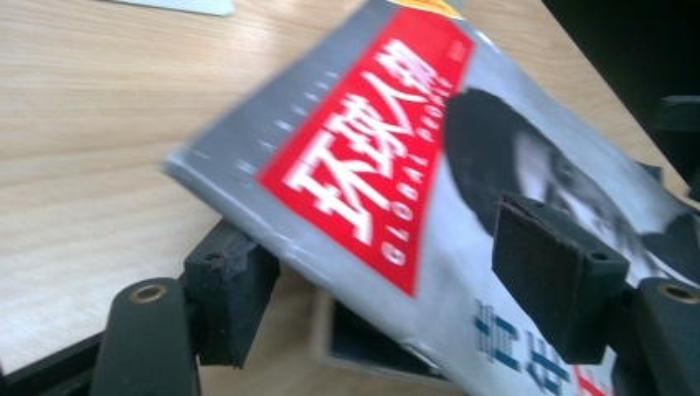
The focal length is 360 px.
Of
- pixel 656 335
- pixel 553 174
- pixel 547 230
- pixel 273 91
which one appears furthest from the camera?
pixel 553 174

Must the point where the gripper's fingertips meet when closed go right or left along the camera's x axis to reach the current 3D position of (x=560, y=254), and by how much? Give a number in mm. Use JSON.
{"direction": "right", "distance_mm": 34}

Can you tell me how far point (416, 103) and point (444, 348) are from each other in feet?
0.331

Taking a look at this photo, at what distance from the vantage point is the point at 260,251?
0.265 ft

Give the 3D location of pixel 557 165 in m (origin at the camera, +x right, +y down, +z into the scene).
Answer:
(0.112, -0.017, 0.193)

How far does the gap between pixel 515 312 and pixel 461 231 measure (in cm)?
3.2

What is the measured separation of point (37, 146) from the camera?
13.7 centimetres

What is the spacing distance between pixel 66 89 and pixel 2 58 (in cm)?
2.4

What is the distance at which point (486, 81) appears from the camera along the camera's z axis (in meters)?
0.200

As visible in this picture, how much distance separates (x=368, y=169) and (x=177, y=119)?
0.111 metres

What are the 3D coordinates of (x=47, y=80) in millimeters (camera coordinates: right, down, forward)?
(-128, -50, 150)

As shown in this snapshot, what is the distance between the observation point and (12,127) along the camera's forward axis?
13.6 centimetres

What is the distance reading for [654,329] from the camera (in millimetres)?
56

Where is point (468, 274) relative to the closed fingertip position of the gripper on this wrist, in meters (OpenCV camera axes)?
(0.028, 0.017, 0.001)

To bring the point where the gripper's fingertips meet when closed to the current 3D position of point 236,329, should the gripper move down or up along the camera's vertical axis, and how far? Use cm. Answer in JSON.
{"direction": "down", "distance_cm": 1.9}

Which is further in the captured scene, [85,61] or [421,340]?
[85,61]

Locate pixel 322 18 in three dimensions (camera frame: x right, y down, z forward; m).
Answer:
(-0.021, -0.130, 0.260)

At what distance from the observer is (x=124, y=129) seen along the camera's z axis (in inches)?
6.12

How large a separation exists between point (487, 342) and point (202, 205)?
123mm

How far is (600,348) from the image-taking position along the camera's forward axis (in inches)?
2.89

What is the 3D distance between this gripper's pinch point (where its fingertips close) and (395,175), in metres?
0.016

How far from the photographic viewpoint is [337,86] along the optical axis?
4.97 inches

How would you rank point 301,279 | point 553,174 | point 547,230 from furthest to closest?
point 553,174 > point 301,279 > point 547,230

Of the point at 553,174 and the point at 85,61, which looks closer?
the point at 85,61

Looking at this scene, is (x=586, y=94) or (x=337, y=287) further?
(x=586, y=94)

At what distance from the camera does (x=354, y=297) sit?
3.27 inches

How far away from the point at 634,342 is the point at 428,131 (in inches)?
4.11
